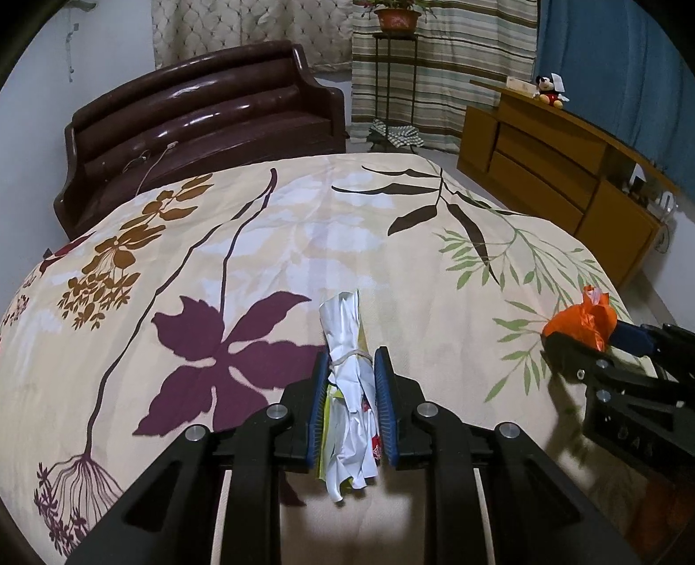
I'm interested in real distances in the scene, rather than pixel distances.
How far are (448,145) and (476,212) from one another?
6.688 ft

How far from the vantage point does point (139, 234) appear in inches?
9.45

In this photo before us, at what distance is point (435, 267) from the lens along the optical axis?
181 mm

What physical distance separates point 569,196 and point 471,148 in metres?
0.757

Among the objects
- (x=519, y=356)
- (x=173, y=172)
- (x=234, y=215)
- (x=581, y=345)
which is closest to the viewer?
(x=581, y=345)

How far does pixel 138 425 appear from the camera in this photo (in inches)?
3.96

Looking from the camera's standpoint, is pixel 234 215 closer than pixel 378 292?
No

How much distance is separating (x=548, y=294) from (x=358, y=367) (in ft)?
0.526

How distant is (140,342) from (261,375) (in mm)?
95

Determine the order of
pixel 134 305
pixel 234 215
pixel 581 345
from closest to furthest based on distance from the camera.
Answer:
1. pixel 581 345
2. pixel 134 305
3. pixel 234 215

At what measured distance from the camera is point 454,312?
0.154m

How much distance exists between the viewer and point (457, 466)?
5.0cm

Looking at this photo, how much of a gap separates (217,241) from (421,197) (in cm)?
20.6

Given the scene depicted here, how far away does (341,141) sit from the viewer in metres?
1.619

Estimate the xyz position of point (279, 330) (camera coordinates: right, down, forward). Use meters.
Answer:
(-0.038, 0.027, 0.146)

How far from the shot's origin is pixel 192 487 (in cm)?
4.1

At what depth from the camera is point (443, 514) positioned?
0.123ft

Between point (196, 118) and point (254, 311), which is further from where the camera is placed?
point (196, 118)

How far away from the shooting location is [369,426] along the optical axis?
0.092m

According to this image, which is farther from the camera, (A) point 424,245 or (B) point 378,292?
(A) point 424,245

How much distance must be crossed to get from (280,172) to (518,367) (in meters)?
0.341

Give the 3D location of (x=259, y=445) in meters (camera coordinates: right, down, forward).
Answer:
(-0.023, 0.042, 0.059)

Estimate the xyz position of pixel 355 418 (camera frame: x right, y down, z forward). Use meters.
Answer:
(0.003, 0.049, 0.090)
